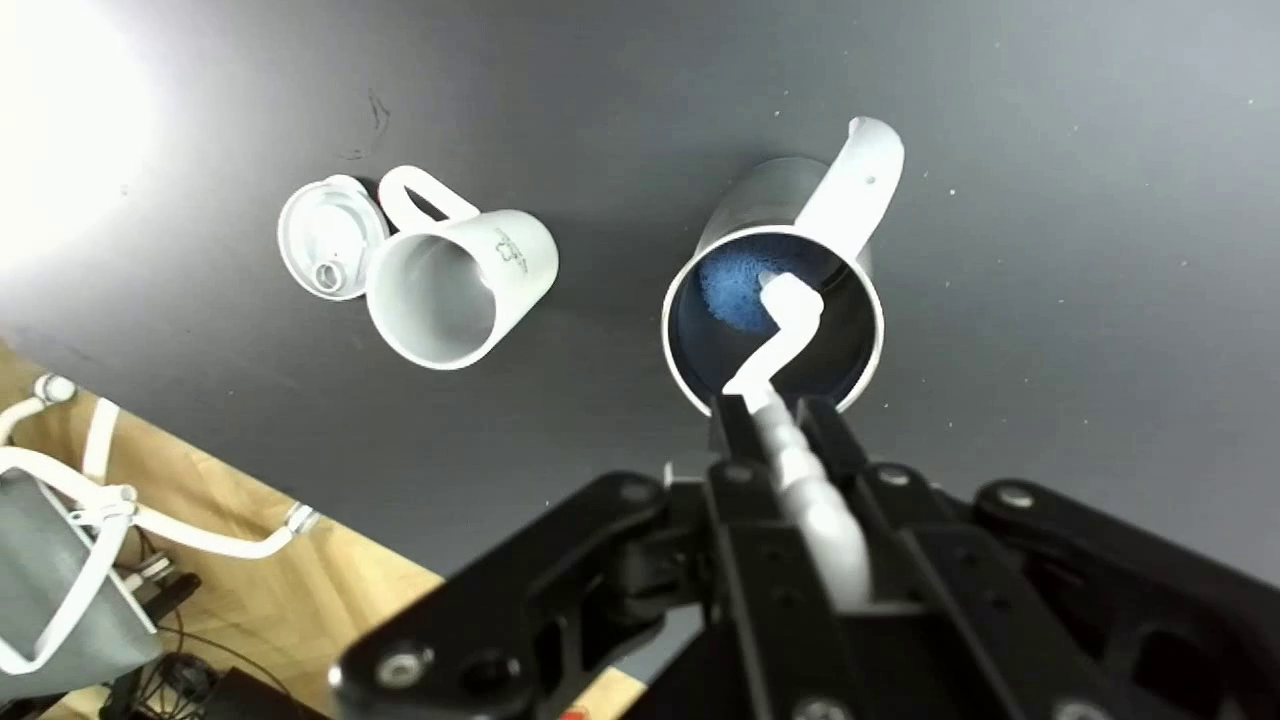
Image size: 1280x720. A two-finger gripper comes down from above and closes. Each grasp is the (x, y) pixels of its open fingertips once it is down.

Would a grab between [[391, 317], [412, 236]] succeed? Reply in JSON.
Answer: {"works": false, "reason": "finger_hits_object"}

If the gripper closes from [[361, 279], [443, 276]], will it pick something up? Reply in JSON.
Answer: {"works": true}

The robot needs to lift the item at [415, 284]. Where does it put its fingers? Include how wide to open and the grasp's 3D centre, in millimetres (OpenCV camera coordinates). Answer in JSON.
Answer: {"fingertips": [[406, 225], [522, 321]], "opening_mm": 90, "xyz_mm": [-109, -55, 447]}

